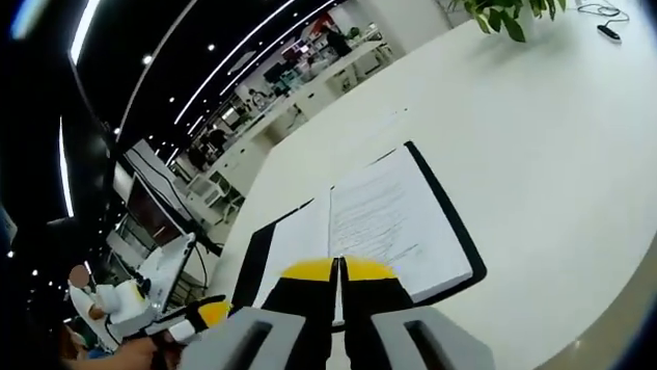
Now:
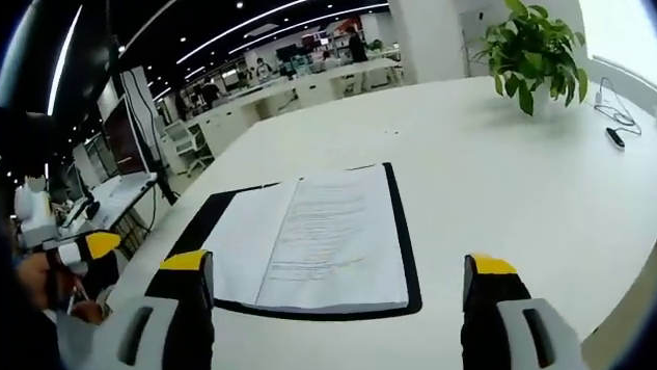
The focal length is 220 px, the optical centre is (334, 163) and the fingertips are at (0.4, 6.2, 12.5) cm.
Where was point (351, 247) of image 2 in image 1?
[402, 237]
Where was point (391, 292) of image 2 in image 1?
[454, 267]
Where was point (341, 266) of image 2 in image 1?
[400, 258]
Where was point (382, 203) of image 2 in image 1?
[417, 183]
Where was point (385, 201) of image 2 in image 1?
[419, 180]
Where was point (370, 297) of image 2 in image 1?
[436, 278]
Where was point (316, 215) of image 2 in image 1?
[358, 218]
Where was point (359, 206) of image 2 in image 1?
[397, 194]
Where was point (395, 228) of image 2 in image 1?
[438, 203]
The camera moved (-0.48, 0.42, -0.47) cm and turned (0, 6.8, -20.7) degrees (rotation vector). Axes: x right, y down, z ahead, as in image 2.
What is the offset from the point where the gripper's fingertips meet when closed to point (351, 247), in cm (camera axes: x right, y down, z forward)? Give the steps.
In image 1: (402, 237)
Lens distortion: small
Corrected for the turn = (402, 237) rotated by (0, -6.8, 20.7) degrees = (345, 250)
Shift in x = 345 − 351 = -6 px, too small to triangulate
Depth ≈ 27.9 cm
Right of the camera ≈ 2.3 cm
Down from the camera ≈ 11.3 cm
From the fingertips = (right, down, depth) − fingertips = (2.3, 11.3, 27.9) − (0.4, 6.2, 12.5) = (1.9, 5.1, 15.4) cm
Would the fingertips close on that exact spot? no
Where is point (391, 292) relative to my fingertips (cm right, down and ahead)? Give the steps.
In image 1: (454, 267)
Lens distortion: too large to triangulate
Depth ≈ 20.4 cm
Right of the camera ≈ 6.3 cm
Down from the camera ≈ 14.0 cm
From the fingertips = (right, down, depth) − fingertips = (6.3, 14.0, 20.4) − (0.4, 6.2, 12.5) = (5.9, 7.8, 7.9) cm
Would the fingertips close on that exact spot? no
